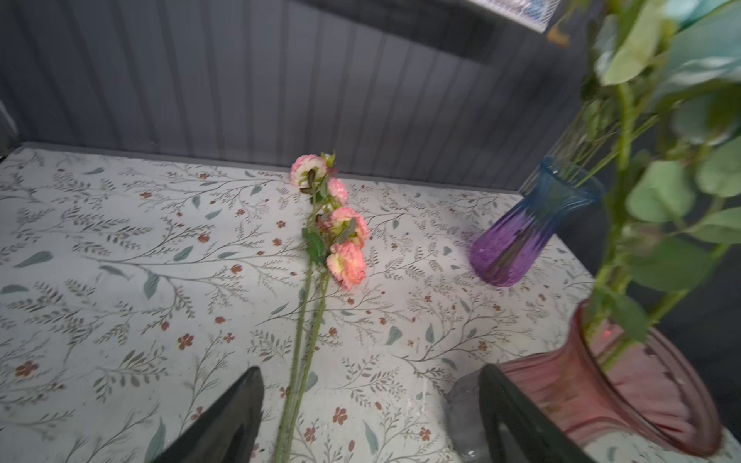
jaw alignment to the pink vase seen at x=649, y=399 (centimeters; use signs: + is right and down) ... (22, 11)
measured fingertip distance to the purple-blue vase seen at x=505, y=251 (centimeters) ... 45
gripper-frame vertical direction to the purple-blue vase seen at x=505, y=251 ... down
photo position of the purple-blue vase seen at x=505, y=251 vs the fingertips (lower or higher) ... higher
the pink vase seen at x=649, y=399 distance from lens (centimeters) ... 20
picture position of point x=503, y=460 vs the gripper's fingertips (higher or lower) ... lower
